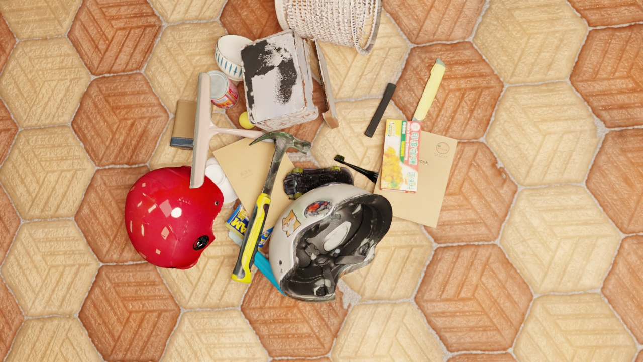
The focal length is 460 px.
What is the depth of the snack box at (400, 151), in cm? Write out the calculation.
Edges: (405, 120), (398, 191)
True size across the view ≈ 15.3 cm
Size in the image = √((405 − 398)² + (191 − 120)²) = 71 px
Distance = focal length × true size ÷ size in the image = 460 × 15.3 ÷ 71 = 99.1 cm
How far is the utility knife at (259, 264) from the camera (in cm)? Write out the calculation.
Edges: (228, 232), (285, 295)
True size across the view ≈ 19.1 cm
Size in the image = √((285 − 228)² + (295 − 232)²) = 85 px
Distance = focal length × true size ÷ size in the image = 460 × 19.1 ÷ 85 = 103.4 cm
